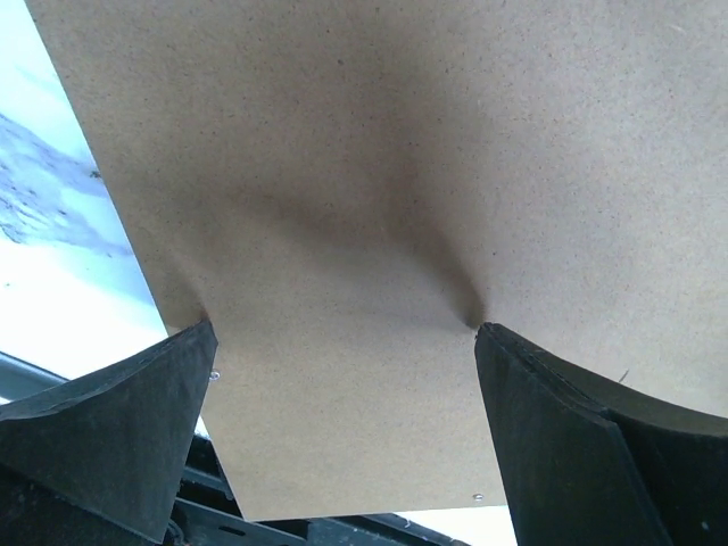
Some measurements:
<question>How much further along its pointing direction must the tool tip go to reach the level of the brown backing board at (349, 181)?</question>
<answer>15 mm</answer>
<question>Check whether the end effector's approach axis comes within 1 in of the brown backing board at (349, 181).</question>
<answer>No</answer>
